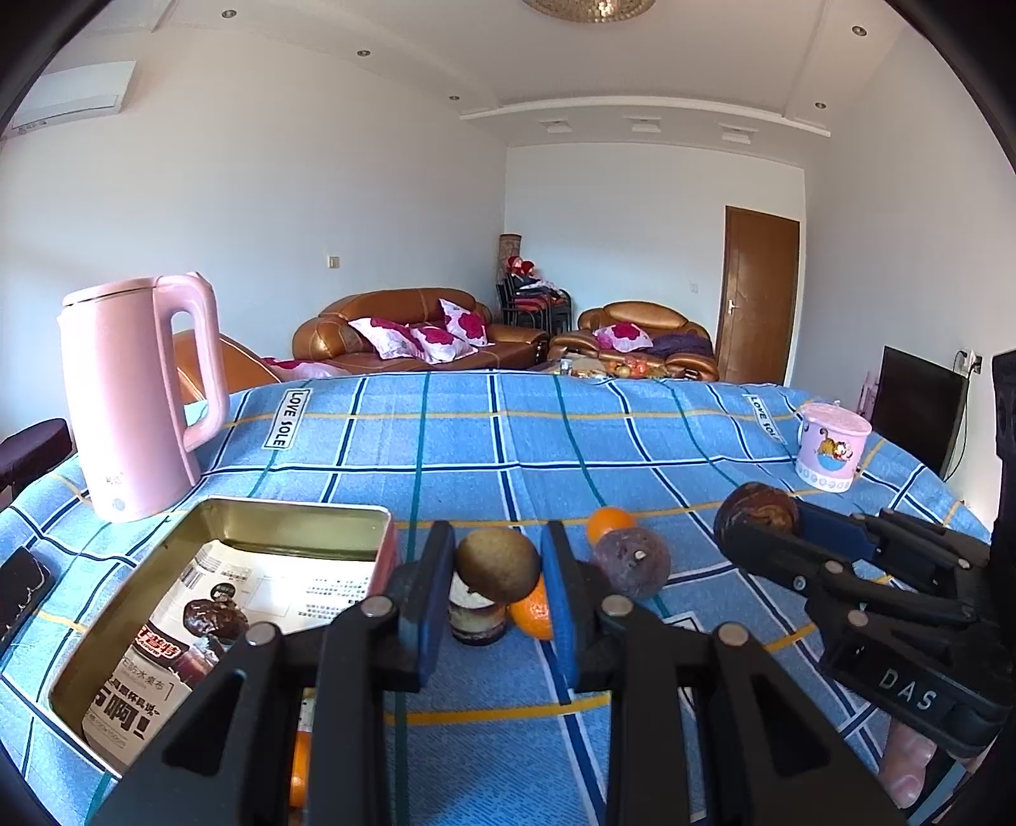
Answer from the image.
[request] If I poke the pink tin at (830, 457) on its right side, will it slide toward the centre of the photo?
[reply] yes
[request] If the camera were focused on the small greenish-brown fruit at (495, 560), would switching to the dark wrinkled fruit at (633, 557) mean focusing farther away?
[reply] yes
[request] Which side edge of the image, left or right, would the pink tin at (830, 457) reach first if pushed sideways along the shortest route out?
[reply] right
